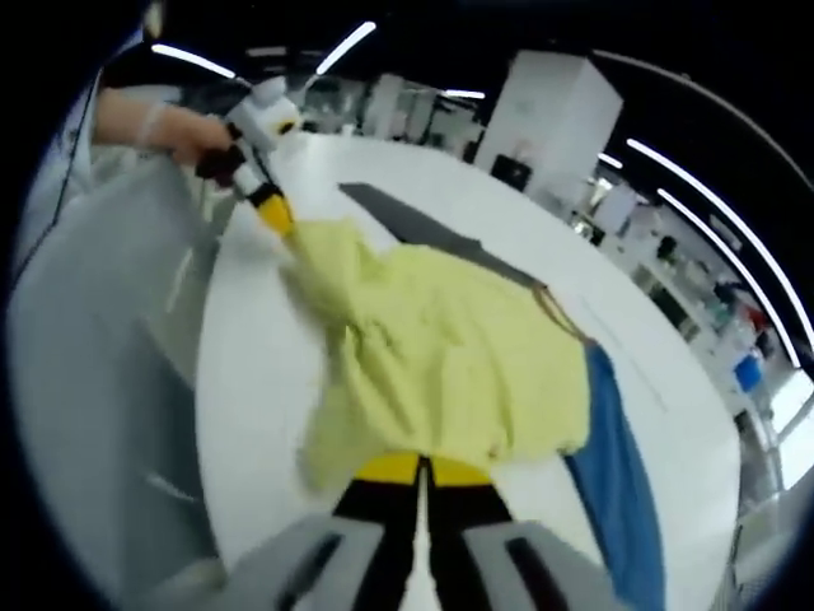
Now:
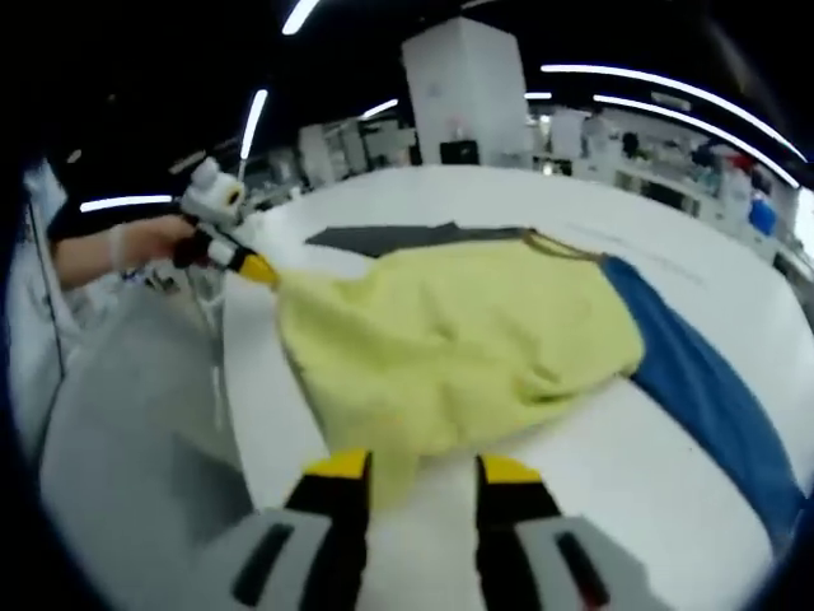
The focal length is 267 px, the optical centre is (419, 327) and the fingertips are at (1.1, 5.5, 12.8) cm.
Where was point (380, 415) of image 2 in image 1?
[353, 398]
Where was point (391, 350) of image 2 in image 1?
[384, 344]
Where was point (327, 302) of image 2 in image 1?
[339, 264]
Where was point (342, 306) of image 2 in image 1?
[353, 276]
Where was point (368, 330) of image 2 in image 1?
[369, 314]
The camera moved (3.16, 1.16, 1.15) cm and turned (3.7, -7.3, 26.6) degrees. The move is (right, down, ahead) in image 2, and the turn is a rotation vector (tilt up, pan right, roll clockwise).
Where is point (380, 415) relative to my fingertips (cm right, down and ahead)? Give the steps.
Same point in image 1: (353, 398)
Lens distortion: small
With the camera's turn undone = (353, 398) rotated by (-3.7, 7.3, -26.6) degrees = (429, 430)
Disparity in x = 429 − 380 = 49 px
Pixels from centre = 429 − 419 = 10 px
Depth = (focal length × move right − pixels from centre × move ahead) ÷ disparity = (267 × 3.16 − 10 × 1.15) ÷ 49 = (843.72 − 11.5) ÷ 49 = 832.22 ÷ 49 = 17.0 cm
Right of the camera ≈ -2.5 cm
Down from the camera ≈ 5.8 cm
Offset = (right, down, depth) − fingertips = (-2.5, 5.8, 17.0) − (1.1, 5.5, 12.8) = (-3.6, 0.3, 4.2) cm
Between the fingers? no
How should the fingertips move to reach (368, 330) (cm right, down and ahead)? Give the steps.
Same point in image 1: (369, 314)
Lens distortion: small
With the camera's turn undone = (369, 314) rotated by (-3.7, 7.3, -26.6) degrees = (406, 346)
Disparity in x = 406 − 368 = 38 px
Pixels from centre = 406 − 419 = -13 px
Depth = (focal length × move right − pixels from centre × move ahead) ÷ disparity = (267 × 3.16 − (-13) × 1.15) ÷ 38 = (843.72 − (-14.95)) ÷ 38 = 858.67 ÷ 38 = 22.6 cm
Right of the camera = (x − centre x) × depth ÷ focal length = (368 − 419) × 22.6 ÷ 267 = -4.3 cm
Down from the camera = (y − centre y) × depth ÷ focal length = (330 − 327) × 22.6 ÷ 267 = 0.3 cm
Offset = (right, down, depth) − fingertips = (-4.3, 0.3, 22.6) − (1.1, 5.5, 12.8) = (-5.4, -5.2, 9.8) cm
Between the fingers? no
